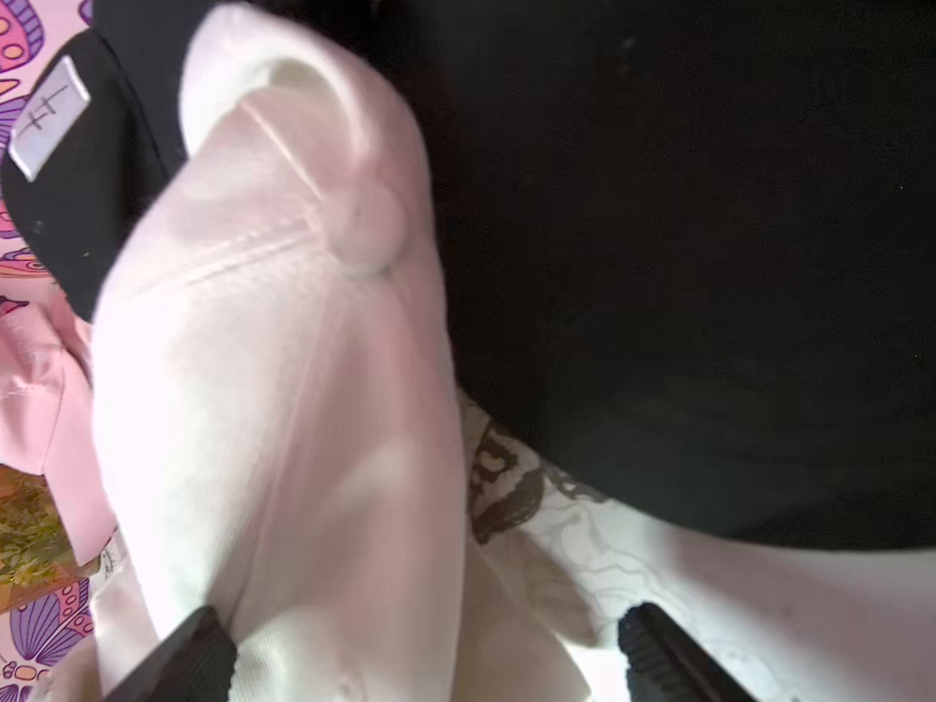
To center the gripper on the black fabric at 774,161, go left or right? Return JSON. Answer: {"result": "right"}
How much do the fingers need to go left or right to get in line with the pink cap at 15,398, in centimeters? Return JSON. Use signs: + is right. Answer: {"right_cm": -28.6}
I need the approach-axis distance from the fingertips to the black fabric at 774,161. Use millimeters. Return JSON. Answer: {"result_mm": 15}
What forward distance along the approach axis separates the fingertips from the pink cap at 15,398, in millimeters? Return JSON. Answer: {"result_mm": 223}
